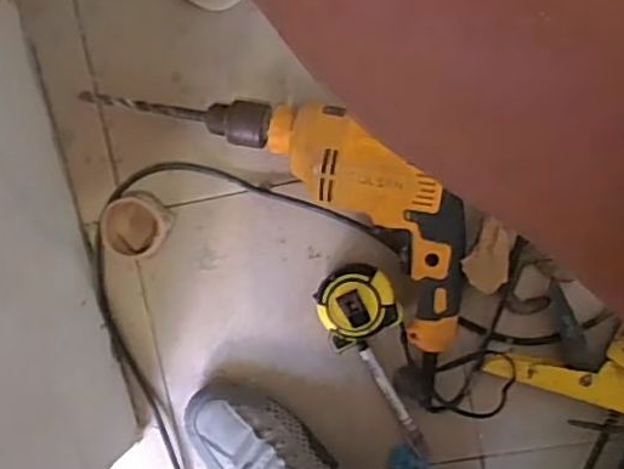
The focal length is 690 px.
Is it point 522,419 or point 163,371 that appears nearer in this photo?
point 522,419

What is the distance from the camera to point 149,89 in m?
0.661

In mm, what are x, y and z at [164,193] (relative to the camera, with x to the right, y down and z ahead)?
(-142, -39, 674)

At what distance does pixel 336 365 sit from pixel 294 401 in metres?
0.058

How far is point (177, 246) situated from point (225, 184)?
78 millimetres

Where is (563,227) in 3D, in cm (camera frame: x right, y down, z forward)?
(6.1, -0.2, 16.4)

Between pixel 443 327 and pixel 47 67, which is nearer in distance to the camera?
pixel 443 327

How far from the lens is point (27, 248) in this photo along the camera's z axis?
0.587 m

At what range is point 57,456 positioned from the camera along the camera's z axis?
571mm

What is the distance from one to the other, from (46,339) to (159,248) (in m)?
0.141

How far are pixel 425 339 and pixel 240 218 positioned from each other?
0.209 meters

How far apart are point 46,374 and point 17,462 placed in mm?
77

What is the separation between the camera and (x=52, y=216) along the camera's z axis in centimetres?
64.0

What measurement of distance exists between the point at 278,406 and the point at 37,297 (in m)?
0.240

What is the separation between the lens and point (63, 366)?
60.5 centimetres

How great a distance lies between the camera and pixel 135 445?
2.340ft

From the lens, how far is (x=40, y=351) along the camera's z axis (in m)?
0.574

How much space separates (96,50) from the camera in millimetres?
666

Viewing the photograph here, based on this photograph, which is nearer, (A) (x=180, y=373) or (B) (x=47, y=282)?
(B) (x=47, y=282)

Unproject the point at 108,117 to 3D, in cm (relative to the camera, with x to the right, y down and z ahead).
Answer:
(-19.5, -11.2, 67.0)

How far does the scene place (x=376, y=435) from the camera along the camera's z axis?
66.6 centimetres
